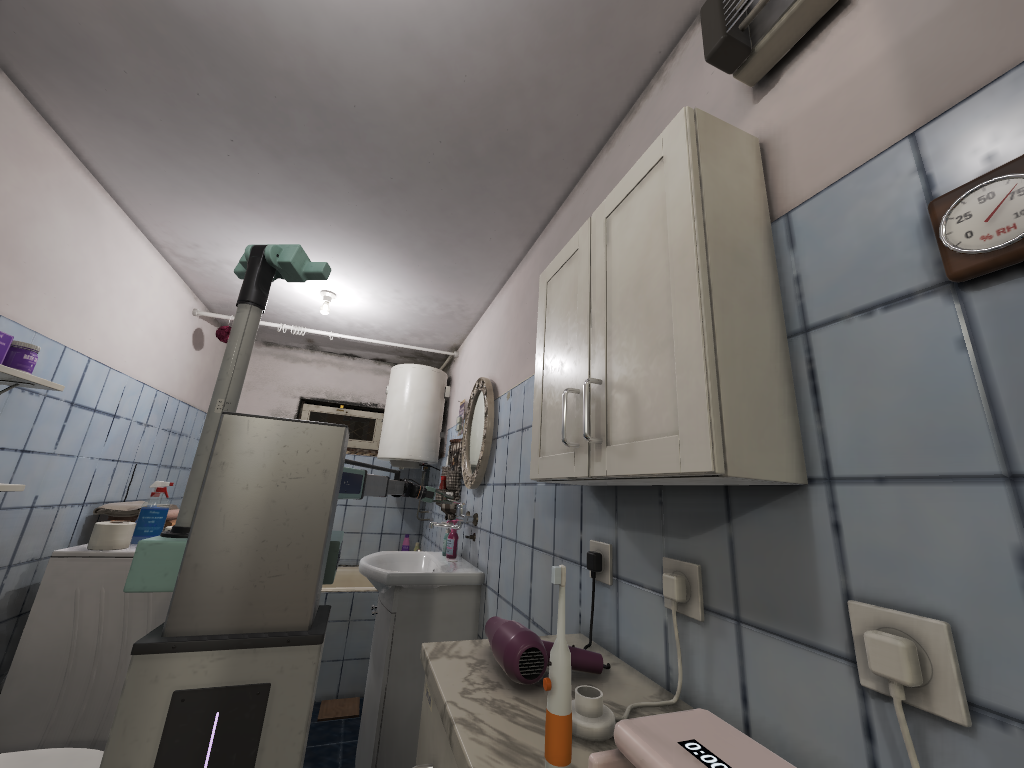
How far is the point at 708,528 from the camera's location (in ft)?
2.107

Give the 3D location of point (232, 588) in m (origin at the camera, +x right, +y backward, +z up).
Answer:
(-0.479, -0.666, -0.351)

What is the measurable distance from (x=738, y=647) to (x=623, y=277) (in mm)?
609

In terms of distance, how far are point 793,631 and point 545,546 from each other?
2.422 ft

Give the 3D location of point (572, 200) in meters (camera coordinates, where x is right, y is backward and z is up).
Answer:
(0.218, -1.402, 0.662)

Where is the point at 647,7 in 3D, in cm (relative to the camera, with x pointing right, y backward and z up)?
(30.8, -88.3, 85.5)

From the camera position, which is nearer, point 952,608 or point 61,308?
point 952,608

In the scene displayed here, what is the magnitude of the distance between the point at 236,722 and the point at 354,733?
1774 millimetres

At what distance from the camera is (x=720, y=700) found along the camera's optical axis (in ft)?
1.890

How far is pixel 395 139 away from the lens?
1.258 meters

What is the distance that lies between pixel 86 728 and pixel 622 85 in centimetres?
278.9

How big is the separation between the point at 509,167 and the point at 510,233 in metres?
0.350

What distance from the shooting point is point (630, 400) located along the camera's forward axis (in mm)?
637

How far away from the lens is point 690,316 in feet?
1.754

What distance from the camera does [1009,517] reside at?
0.349m

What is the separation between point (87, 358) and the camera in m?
1.615

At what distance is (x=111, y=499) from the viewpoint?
1.927 m

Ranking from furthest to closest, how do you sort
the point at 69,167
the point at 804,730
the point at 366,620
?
the point at 366,620, the point at 69,167, the point at 804,730

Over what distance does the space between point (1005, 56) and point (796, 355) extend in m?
0.351

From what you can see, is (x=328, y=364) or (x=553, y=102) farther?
(x=328, y=364)

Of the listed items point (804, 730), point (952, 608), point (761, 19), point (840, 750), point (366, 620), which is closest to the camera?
point (952, 608)

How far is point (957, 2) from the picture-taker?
1.468 feet

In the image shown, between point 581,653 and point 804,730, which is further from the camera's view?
point 581,653
